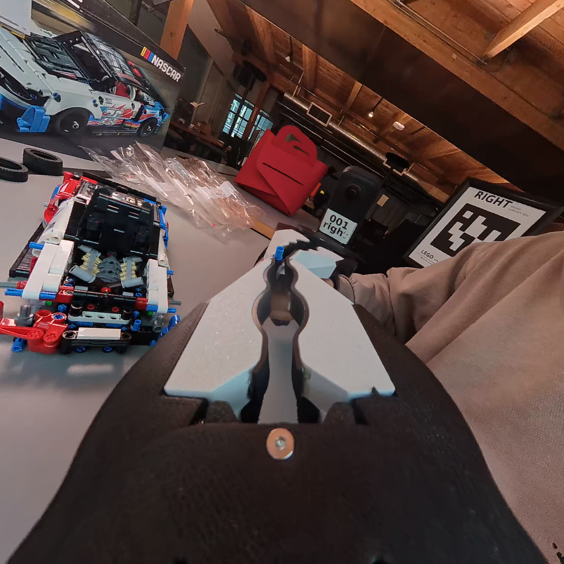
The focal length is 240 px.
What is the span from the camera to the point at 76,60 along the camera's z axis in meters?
0.40

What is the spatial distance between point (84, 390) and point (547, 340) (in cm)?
36.6

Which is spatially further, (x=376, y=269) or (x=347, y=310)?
(x=376, y=269)

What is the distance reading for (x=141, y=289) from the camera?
223 mm

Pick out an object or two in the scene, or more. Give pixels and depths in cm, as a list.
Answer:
- red bag (280, 174): 97.3 cm
- small blue pin (278, 252): 13.9 cm
- part-built lego car (100, 259): 22.4 cm

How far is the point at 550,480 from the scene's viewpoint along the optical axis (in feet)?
0.52

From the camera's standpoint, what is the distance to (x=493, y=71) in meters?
3.01

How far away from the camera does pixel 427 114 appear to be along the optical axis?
353.8 centimetres

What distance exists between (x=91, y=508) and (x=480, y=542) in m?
0.07

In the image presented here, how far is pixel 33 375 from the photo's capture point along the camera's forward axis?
15.0 centimetres

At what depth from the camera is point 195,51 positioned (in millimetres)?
4833

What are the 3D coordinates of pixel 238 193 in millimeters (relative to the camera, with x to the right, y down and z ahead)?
(-122, -249, 668)

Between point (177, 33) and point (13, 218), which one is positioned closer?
point (13, 218)

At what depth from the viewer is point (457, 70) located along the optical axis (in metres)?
3.03

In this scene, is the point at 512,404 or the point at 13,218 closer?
the point at 512,404

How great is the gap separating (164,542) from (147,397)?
0.03 metres

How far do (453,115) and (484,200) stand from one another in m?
3.94

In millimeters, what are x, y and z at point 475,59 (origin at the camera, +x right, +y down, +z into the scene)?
(2430, -2796, 2977)
